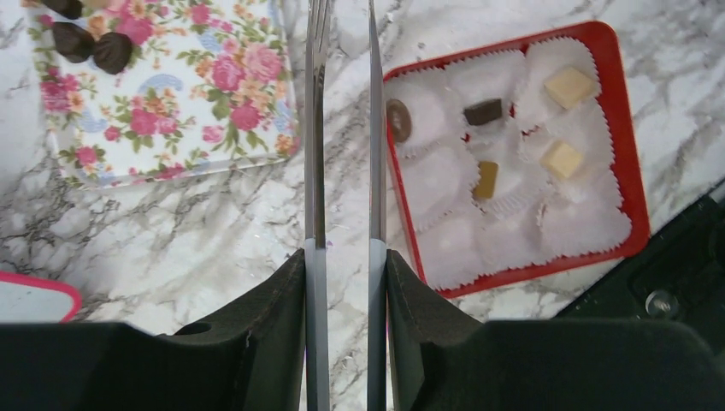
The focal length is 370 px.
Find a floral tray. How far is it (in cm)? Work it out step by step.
Location: (192, 116)
Edge pixels: (43, 96), (289, 64)
Apparent span = √((289 - 43)² + (96 - 64)²) = 248 px
Physical span ≈ 21.1 cm
Distance = focal length × physical span / apparent span = 370 × 21.1 / 248 = 31.5 cm
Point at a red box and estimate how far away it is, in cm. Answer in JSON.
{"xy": [592, 33], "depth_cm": 28.6}
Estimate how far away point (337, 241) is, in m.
0.34
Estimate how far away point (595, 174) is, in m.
0.32
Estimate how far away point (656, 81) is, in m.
0.33
